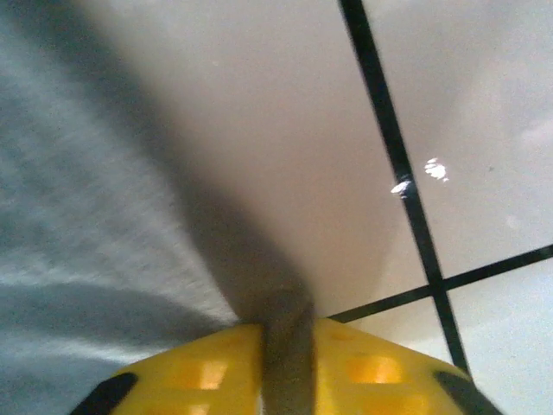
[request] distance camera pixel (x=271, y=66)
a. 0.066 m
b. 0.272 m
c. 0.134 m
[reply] a
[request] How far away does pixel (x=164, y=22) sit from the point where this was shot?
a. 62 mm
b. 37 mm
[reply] a
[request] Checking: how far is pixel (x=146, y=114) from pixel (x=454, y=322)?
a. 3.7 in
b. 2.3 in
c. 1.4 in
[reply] a
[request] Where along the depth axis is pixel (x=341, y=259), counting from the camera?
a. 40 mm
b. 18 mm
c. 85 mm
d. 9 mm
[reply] c
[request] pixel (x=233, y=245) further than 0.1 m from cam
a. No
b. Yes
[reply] a
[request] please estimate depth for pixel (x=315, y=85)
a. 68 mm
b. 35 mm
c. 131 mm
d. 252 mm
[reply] a
